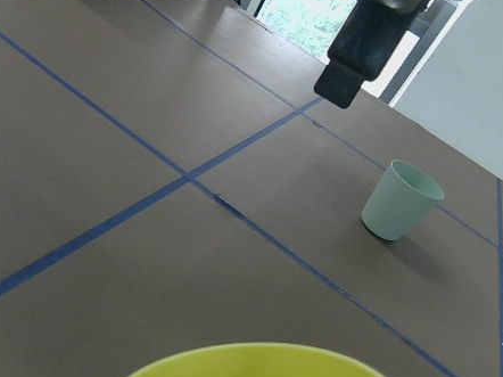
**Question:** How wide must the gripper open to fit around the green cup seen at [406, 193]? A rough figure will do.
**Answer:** 7 cm

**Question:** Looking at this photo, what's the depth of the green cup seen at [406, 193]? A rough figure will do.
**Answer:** 63 cm

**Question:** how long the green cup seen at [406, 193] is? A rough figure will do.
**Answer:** 10 cm

